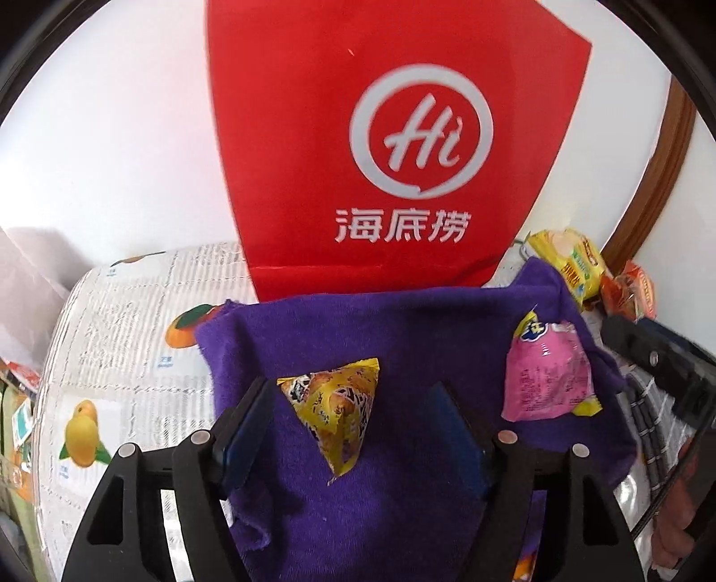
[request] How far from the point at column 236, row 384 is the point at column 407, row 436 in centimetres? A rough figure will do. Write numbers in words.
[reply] twelve centimetres
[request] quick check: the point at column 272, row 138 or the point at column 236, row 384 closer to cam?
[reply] the point at column 272, row 138
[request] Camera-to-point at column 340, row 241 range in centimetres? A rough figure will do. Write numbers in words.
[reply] eighteen centimetres
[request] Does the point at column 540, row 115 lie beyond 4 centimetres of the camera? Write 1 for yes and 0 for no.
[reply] 1
